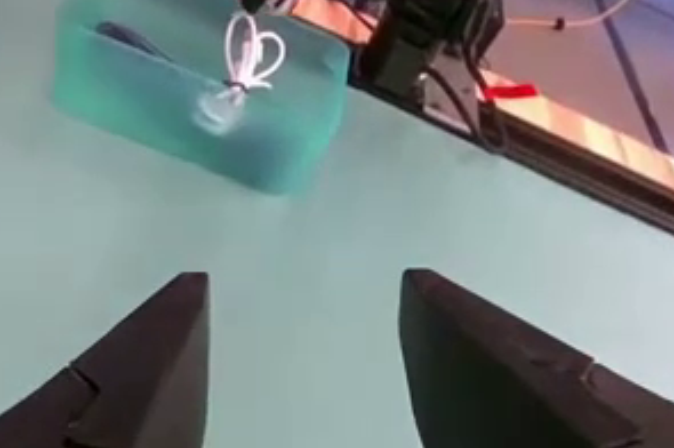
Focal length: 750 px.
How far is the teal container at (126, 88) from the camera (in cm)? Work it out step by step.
Physical span ≈ 18.0 cm
Opposite edges: (57, 15), (336, 128)
Apparent span = √((336 − 57)² + (128 − 15)²) = 301 px
Depth = focal length × physical span / apparent span = 750 × 18.0 / 301 = 44.9 cm
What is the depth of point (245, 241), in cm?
43.9
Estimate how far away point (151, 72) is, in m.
0.44
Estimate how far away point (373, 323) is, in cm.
42.5
